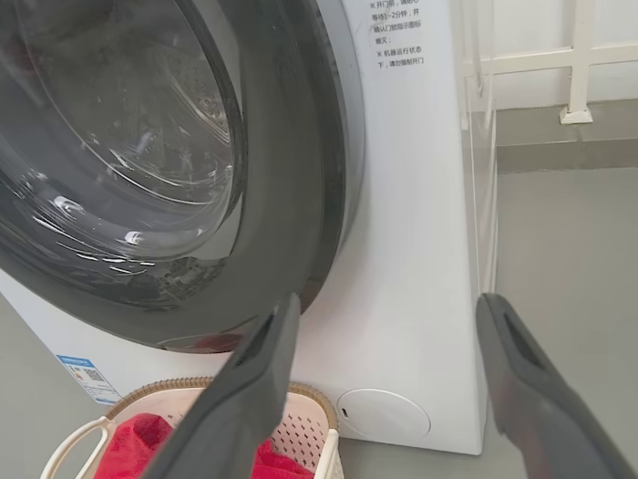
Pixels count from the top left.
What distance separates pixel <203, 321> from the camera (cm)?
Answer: approximately 41.2 cm
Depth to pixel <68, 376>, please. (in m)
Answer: approximately 0.779 m
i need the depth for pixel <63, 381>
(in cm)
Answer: approximately 76.6 cm
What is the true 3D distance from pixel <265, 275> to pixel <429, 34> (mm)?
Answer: approximately 205 mm
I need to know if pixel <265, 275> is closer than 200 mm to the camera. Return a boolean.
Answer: false
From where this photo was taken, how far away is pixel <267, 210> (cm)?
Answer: approximately 31.3 cm
